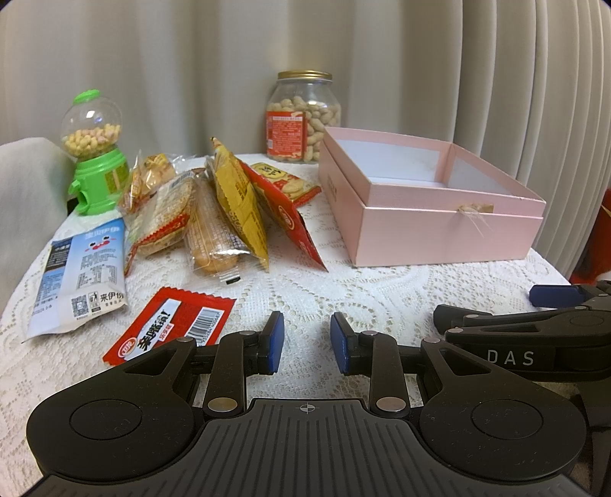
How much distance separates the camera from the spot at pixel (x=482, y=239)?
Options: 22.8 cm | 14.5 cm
22.8 cm
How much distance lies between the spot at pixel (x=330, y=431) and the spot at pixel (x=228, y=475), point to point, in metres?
0.024 m.
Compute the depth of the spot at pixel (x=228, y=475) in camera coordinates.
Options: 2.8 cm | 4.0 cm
4.0 cm
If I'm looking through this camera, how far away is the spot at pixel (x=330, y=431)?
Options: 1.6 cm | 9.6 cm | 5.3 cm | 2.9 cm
5.3 cm
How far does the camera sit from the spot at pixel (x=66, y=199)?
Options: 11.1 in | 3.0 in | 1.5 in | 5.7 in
11.1 in
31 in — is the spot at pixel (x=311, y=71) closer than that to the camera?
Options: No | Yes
Yes
